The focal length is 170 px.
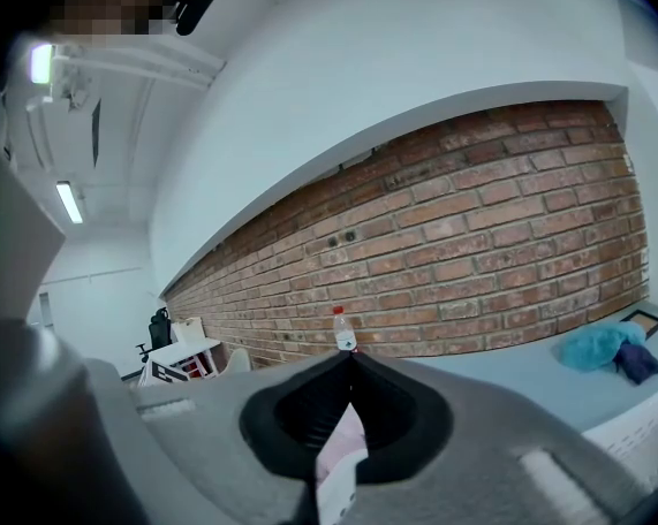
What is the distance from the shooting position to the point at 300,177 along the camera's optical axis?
541 millimetres

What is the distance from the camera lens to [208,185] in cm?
84.4

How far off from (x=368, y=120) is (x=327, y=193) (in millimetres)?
282

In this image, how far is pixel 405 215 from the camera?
1.532 feet

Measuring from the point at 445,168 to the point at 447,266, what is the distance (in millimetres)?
277

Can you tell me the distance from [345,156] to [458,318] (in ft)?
1.910

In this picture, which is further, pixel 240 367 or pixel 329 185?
pixel 240 367

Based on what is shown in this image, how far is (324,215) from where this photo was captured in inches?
24.24

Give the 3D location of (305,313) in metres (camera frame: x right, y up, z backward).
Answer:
(-0.100, -0.216, -0.719)

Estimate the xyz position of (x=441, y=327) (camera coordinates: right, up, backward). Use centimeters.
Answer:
(33.4, -19.6, -43.6)

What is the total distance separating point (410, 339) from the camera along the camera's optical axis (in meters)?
0.491

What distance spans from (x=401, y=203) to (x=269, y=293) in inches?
27.77

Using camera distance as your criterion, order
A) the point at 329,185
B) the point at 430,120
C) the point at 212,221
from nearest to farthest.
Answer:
the point at 430,120, the point at 329,185, the point at 212,221

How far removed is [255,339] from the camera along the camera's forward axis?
0.978 m

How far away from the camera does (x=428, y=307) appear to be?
456mm

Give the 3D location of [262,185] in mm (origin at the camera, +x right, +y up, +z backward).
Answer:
(-240, 270, -579)

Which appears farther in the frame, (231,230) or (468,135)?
(231,230)

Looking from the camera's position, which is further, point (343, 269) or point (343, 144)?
point (343, 269)

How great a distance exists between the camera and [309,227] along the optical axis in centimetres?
65.6

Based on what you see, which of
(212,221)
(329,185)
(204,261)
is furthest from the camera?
(204,261)

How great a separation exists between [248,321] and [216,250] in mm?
544

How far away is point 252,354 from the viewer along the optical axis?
1028mm

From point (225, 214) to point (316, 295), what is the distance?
0.558 m
